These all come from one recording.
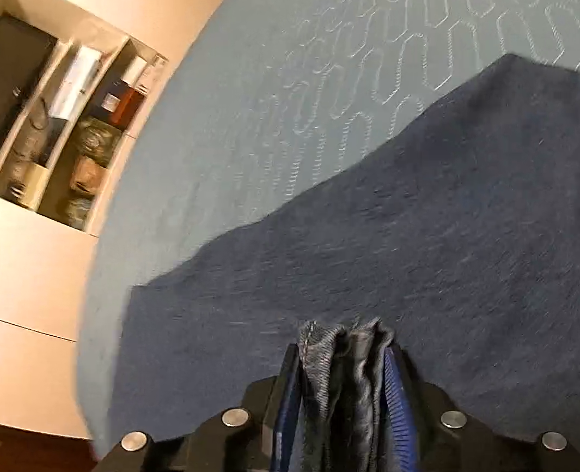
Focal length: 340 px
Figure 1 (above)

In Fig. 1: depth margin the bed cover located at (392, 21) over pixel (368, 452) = 10.8 cm.
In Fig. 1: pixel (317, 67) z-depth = 24.4 cm.
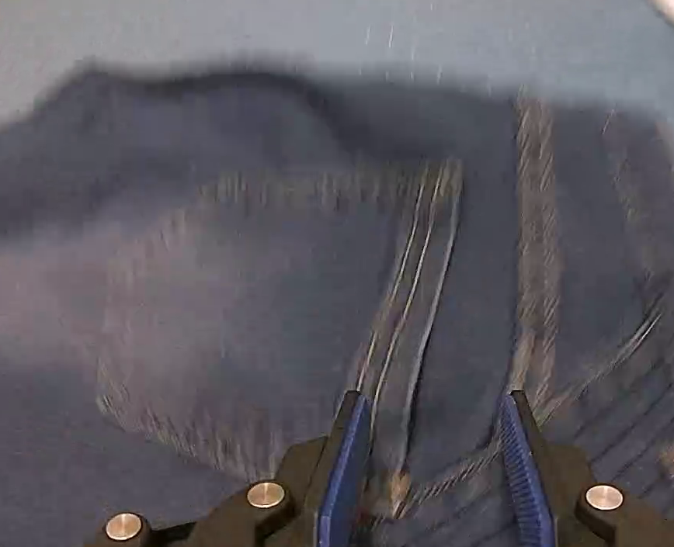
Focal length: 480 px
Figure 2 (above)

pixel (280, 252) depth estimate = 18.5 cm.
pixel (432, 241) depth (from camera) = 17.8 cm.
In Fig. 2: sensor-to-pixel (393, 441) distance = 13.8 cm.
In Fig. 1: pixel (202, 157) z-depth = 33.1 cm.
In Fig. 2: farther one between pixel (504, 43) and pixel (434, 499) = Pixel (504, 43).
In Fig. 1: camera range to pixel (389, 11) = 21.3 cm.
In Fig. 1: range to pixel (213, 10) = 182.6 cm.
